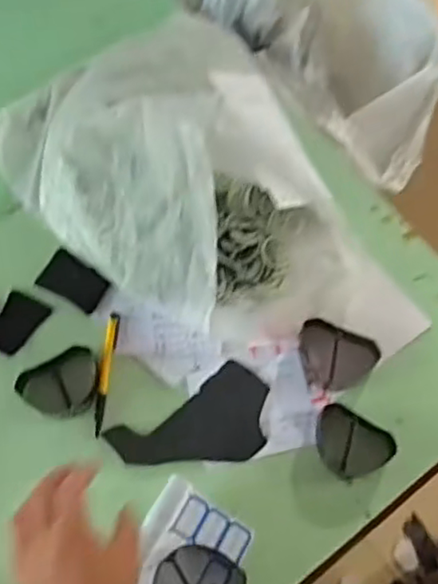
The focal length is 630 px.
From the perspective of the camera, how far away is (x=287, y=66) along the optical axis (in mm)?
919

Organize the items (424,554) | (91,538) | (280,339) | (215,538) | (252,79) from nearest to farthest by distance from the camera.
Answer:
(91,538), (215,538), (280,339), (252,79), (424,554)

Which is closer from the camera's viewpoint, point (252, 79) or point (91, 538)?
point (91, 538)

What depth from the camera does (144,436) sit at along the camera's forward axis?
67.1 cm

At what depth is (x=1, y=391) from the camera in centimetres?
67.8

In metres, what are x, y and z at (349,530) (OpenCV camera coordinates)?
(0.131, 0.239, 0.644)

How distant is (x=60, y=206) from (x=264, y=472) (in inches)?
14.62

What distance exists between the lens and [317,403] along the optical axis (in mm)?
692

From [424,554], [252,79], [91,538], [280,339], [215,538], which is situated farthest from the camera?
[424,554]

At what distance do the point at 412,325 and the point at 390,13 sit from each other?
49.6 cm

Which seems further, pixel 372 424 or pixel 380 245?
pixel 380 245

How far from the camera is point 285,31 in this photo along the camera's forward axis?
918 mm

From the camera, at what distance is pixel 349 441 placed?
2.164 feet

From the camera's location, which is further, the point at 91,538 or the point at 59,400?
the point at 59,400

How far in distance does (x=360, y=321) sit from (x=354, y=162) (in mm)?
265

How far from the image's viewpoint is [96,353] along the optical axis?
2.268 ft

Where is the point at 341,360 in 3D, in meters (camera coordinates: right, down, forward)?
(0.134, 0.074, 0.690)

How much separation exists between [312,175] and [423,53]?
0.291m

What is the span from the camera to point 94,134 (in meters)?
0.666

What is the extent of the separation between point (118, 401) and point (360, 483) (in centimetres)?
26.6

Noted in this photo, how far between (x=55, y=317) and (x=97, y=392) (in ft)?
0.332

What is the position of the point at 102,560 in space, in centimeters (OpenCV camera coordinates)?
(-8.4, 19.4, 46.9)

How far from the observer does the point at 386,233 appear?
0.762 metres
